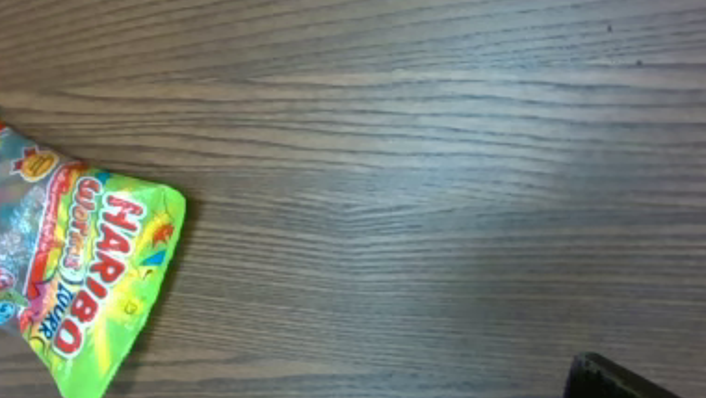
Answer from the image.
(1) depth of the point at (194, 285)
(Unit: metres)
Solution: Approximately 0.364 metres.
(2) I'd like to know the distance between the point at (194, 285) and the point at (664, 363). (Unit: metres)
Solution: Approximately 0.249 metres.
(3) Tell me how far into the scene the point at (311, 36) sits, measured from the camera. (Unit: metres)
Solution: Approximately 0.341 metres.
(4) Please determine how far apart the point at (491, 387) and the point at (277, 365) are. (Unit: metres)
Solution: Approximately 0.117 metres.
(5) Could you tell me how far apart the point at (311, 36) and the point at (591, 155) really are? (Unit: metres)
Solution: Approximately 0.159 metres.
(6) How far away from the viewer does the point at (591, 155) sit? (Unit: metres)
Solution: Approximately 0.313 metres.
(7) camera to the point at (253, 159) distance pls
(Unit: metres)
Solution: Approximately 0.352 metres.
(8) The point at (664, 363) — depth? (Unit: metres)
Solution: Approximately 0.311 metres.
